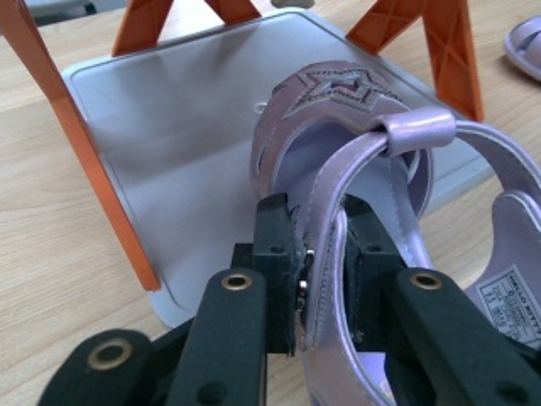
depth of the spot at column 232, row 78
In millimeters, please. Return JSON.
Answer:
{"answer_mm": 293}
Could you tell me how far apart the spot at column 203, row 48 and the spot at column 12, row 342 really are? In millimeters, please. Return JSON.
Answer:
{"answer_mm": 260}
please estimate depth for the spot at column 259, row 22
In millimeters, please. Return JSON.
Answer:
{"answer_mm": 351}
In this picture, how far from the camera is the spot at column 12, row 342? In millimeters, please. Return JSON.
Answer:
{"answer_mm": 170}
Give me the range from the camera to the spot at column 102, row 242. In millimeters, please. Return JSON.
Answer:
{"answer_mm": 204}
Is the spot at column 514, row 134 further away from the camera than the spot at column 163, row 300? Return JSON.
Answer:
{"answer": true}
the depth at the spot at column 203, row 48? In millimeters, please. Return JSON.
Answer:
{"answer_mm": 323}
